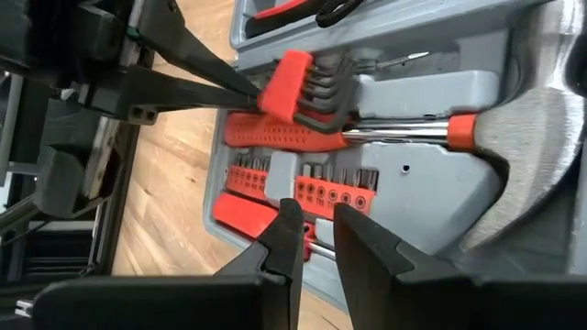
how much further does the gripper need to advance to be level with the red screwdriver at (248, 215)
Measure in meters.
0.062 m

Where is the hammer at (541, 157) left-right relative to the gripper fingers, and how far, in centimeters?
Right by 5.7 cm

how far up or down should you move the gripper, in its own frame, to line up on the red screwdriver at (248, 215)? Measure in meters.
Down by 0.035 m

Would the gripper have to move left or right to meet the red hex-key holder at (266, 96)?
Left

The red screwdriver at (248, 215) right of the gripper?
No

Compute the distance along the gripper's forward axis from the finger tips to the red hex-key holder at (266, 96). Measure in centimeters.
6.9 cm

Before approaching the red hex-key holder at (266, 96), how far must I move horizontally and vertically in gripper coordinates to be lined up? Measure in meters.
Left by 0.026 m / up by 0.034 m

